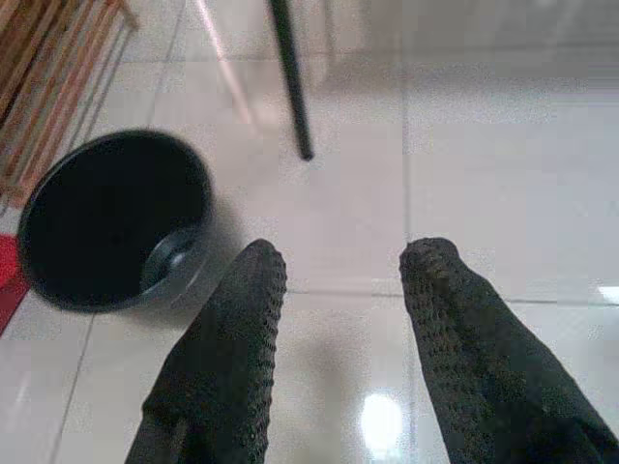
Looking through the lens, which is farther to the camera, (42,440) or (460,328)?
(42,440)

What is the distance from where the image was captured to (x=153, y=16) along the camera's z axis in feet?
3.118

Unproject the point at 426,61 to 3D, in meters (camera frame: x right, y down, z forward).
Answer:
(0.245, -0.363, 0.835)

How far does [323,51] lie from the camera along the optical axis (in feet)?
2.833

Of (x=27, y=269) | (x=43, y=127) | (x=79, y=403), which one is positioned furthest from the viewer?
(x=43, y=127)

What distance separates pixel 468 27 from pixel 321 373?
31.23 inches

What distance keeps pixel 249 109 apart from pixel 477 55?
501mm

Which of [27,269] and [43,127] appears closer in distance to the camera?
[27,269]

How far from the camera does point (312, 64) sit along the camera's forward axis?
0.853 m

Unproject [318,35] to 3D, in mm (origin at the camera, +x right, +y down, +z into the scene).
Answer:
(17, -441, 882)

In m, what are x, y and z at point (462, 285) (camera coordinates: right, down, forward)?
(0.028, 0.010, 0.072)

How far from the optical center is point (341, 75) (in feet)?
2.743

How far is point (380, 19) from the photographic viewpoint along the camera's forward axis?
886 millimetres

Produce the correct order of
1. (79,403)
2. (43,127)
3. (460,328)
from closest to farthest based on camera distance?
(460,328) → (79,403) → (43,127)

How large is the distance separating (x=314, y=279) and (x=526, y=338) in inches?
23.73

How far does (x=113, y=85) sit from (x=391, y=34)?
63.1 cm

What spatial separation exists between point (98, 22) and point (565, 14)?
107.8cm

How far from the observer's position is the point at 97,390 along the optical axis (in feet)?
2.029

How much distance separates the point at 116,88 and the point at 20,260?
55.7cm

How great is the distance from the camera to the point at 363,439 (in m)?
0.559

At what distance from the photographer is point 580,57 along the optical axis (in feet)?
2.729

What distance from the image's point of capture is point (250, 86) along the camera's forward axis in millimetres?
845

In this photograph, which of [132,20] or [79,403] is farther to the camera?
[132,20]
